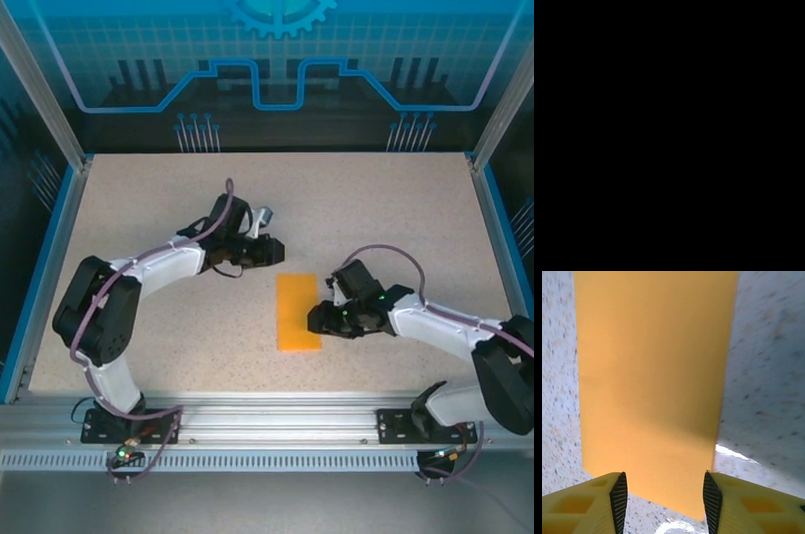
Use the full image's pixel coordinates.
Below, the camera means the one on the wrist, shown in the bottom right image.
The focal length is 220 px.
1. Along the gripper's own up/down axis, how far is the paper at (653, 361) from the gripper's pointing line? Roughly is fine.
Up: 4 centimeters.
2. What's the forward offset of the paper at (653, 361) from the fingertips along the tool axis? Roughly is fine.
5 centimeters.
